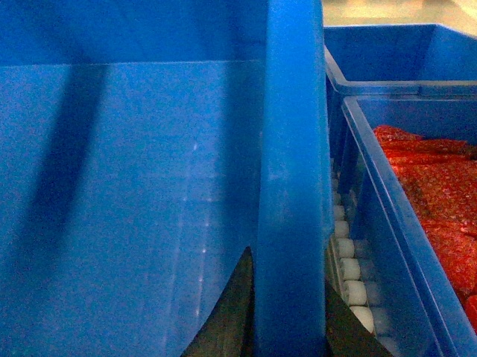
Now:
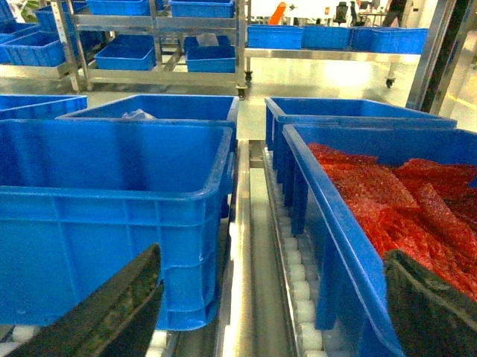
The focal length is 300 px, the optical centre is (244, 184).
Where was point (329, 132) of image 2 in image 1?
[403, 107]
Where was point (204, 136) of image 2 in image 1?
hidden
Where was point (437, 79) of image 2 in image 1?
out of view
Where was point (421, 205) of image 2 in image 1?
out of view
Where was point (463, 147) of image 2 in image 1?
out of view
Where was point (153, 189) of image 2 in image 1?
hidden
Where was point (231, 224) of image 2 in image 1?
hidden
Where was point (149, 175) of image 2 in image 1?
hidden
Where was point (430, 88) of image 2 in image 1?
out of view
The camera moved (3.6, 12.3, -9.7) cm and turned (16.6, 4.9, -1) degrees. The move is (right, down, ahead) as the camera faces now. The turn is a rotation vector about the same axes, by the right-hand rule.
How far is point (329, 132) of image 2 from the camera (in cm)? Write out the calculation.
Match in image 1: (403, 107)
Lens distortion: small
Without the rotation = (403, 107) rotated by (-16.6, -4.9, 1) degrees = (368, 199)
Disparity in y = 199 - 132 = 67 px
Pixels from centre = 199 - 184 = 15 px
Depth = (focal length × move down - pixels from centre × move ahead) / disparity = (300 × 12.3 - 15 × (-9.7)) / 67 = (3690 - (-145.5)) / 67 = 3835.5 / 67 = 57.2 cm
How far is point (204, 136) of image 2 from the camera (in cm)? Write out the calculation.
Match in image 1: hidden, so can't triangulate
Estimated depth ≈ 56.5 cm
